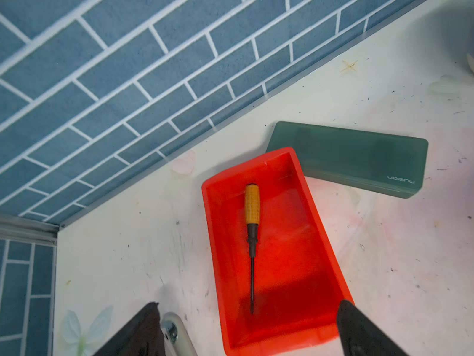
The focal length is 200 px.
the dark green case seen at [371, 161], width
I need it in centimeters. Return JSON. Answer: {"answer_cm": 7.6}
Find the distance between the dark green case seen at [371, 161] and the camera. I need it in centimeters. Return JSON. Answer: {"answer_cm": 26.2}
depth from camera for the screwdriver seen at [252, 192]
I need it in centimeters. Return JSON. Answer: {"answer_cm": 28.5}
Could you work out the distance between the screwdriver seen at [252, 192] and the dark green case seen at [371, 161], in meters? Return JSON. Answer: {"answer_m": 0.162}
